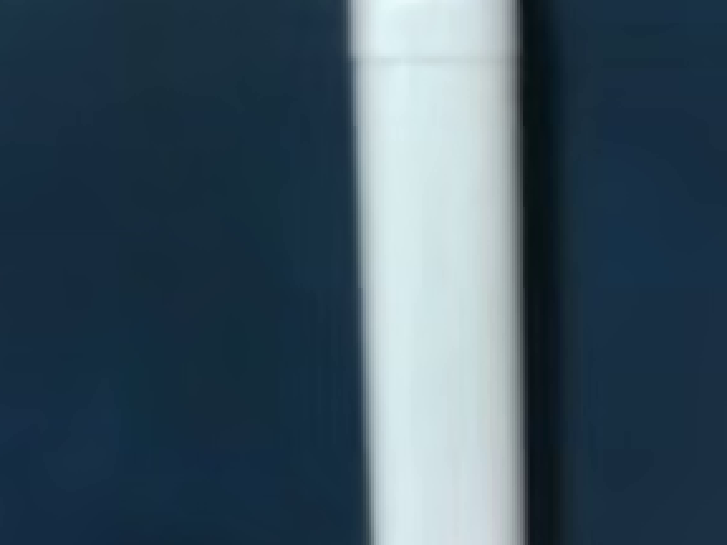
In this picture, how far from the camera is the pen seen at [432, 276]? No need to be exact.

Approx. 15 cm

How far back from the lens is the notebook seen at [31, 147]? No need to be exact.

Approx. 16 cm

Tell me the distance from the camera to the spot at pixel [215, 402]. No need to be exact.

Approx. 17 cm

